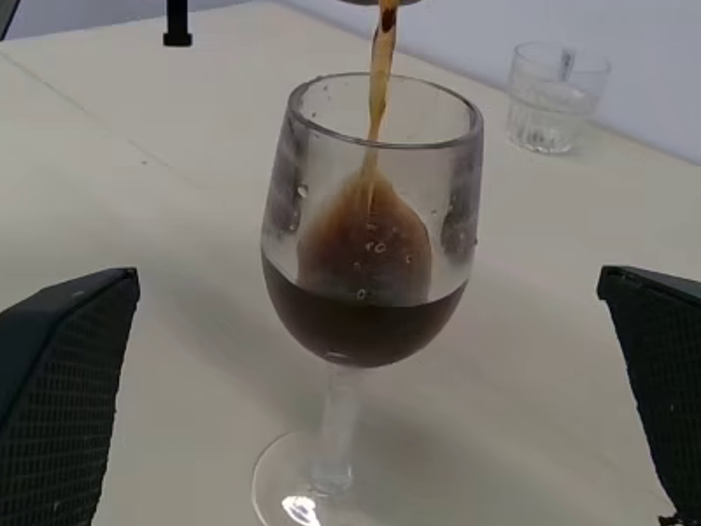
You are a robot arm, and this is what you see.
Which is the more faraway one, the point at 412,298 or the point at 433,519?
(A) the point at 412,298
(B) the point at 433,519
Answer:
B
what is distance of the point at 209,246 to the camera
(A) 166.2 cm
(B) 22.4 cm
(C) 43.6 cm
(D) 85.1 cm
Answer:
C
Depth-wise, which is further back, the point at 65,490 or the point at 437,414?
(A) the point at 437,414
(B) the point at 65,490
Answer:
A
Is the point at 402,447 nearer than 80 cm to the camera or not?
(A) Yes
(B) No
Answer:
A
Could you estimate how far the point at 382,67 is from the camera?
(A) 22.0 cm
(B) 46.7 cm
Answer:
A
In the actual world, the point at 437,414 is how far from the point at 209,246?
(A) 18.0 cm
(B) 85.3 cm
(C) 39.2 cm
(D) 185.7 cm
Answer:
A
